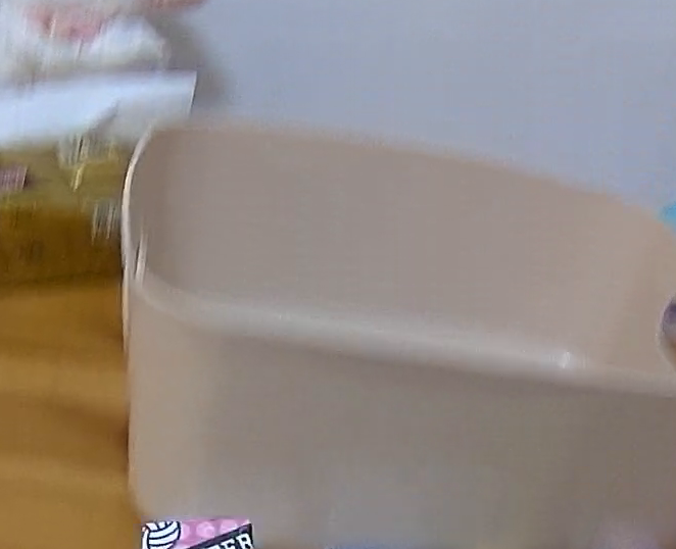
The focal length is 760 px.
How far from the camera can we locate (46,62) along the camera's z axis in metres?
0.498

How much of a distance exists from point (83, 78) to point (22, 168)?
0.114 metres

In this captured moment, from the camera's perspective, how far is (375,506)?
261mm

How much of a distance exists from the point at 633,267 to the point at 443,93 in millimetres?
294

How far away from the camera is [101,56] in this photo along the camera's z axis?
0.500 metres

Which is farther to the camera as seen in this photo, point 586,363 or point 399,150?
point 586,363

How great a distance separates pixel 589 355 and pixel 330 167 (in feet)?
0.655

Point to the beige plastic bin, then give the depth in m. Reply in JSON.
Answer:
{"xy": [403, 418], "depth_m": 0.238}

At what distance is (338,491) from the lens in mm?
255

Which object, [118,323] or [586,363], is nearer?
[118,323]

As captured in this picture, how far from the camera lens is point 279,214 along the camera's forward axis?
0.410 metres

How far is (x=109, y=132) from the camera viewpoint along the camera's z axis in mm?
450

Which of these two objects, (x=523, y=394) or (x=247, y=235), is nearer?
(x=523, y=394)

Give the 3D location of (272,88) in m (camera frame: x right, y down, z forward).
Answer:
(-0.053, -0.165, 0.658)

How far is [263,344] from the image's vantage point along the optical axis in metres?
0.219

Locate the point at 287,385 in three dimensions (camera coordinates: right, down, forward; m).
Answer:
(-0.015, 0.033, 0.227)

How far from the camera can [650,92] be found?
680 mm

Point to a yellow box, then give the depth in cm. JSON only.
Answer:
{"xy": [51, 214], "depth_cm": 40.8}

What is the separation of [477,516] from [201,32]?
493mm
